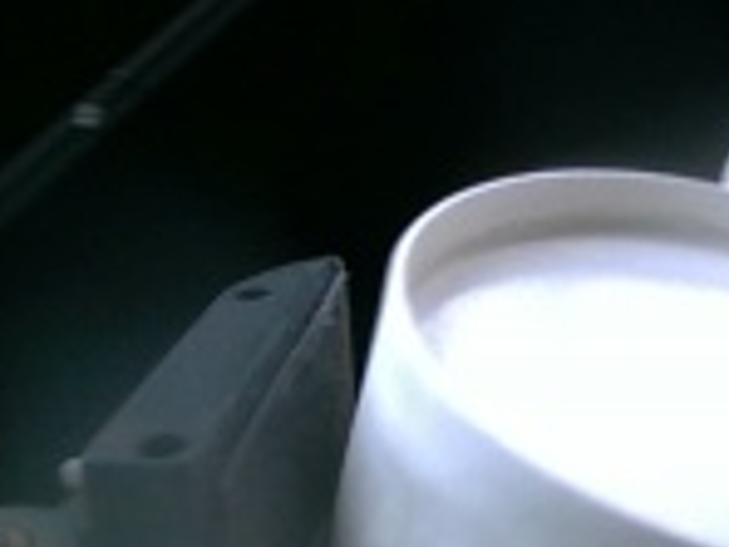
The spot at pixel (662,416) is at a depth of 7 cm.
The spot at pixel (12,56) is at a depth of 125 cm.
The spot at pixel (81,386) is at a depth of 130 cm.
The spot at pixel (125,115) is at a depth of 127 cm.
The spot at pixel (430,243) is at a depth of 9 cm.
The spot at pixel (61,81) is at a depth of 126 cm.
